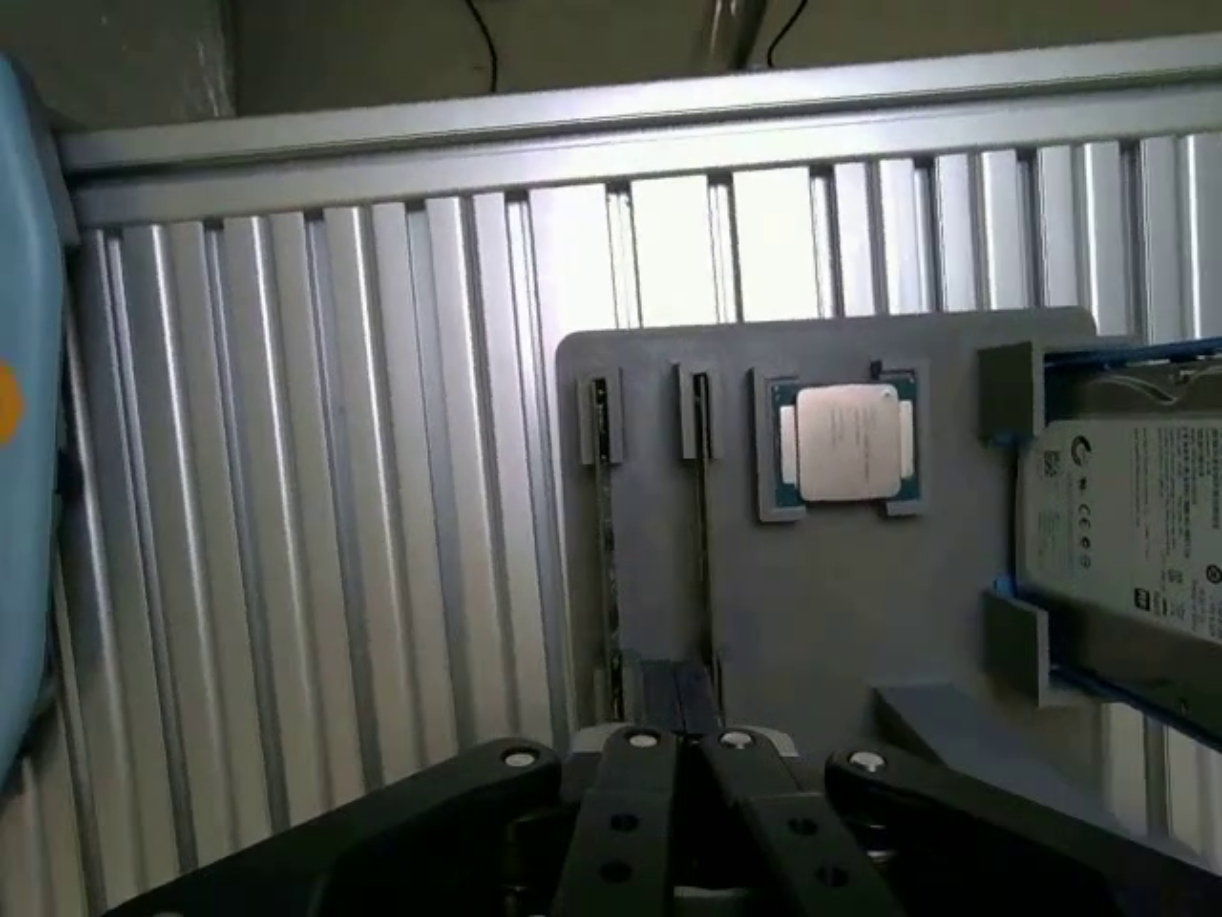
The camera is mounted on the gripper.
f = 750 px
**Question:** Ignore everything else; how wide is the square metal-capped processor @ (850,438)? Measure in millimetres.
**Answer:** about 38 mm

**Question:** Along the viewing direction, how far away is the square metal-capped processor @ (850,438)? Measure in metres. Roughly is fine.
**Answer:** about 0.27 m

